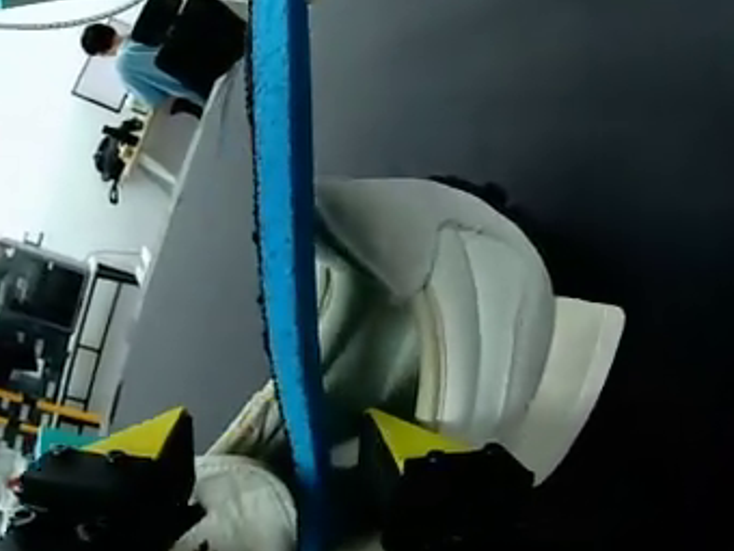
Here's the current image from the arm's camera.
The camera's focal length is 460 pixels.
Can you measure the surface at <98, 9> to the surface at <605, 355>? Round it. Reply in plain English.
The distance is about 3.4 m.

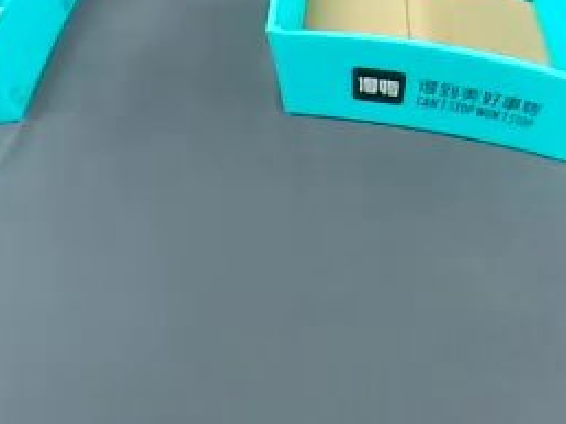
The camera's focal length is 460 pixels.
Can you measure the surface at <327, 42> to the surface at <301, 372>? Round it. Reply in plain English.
The distance is about 0.3 m.

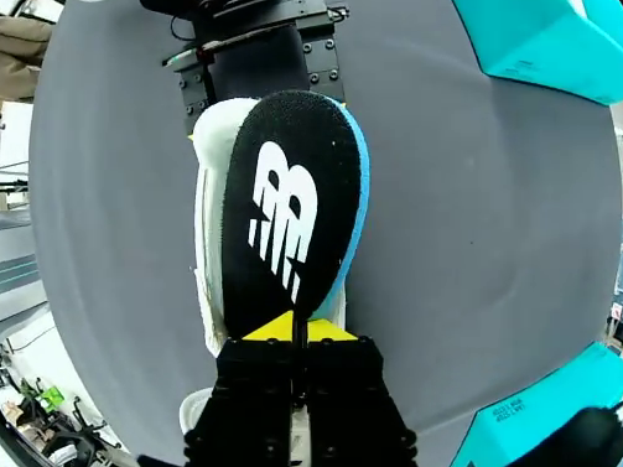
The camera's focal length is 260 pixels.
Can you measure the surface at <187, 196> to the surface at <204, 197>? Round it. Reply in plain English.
The distance is about 0.1 m.

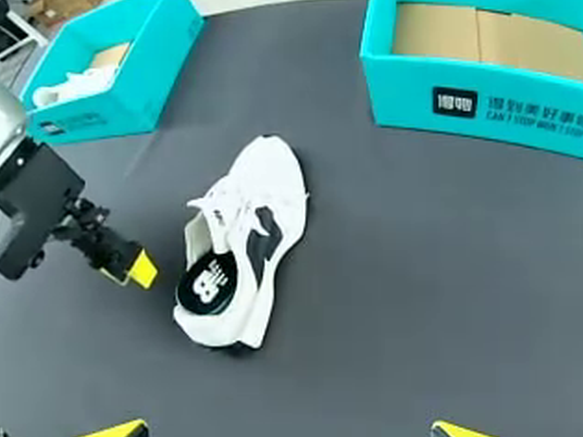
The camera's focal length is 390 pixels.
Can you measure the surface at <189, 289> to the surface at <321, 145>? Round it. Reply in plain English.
The distance is about 0.3 m.

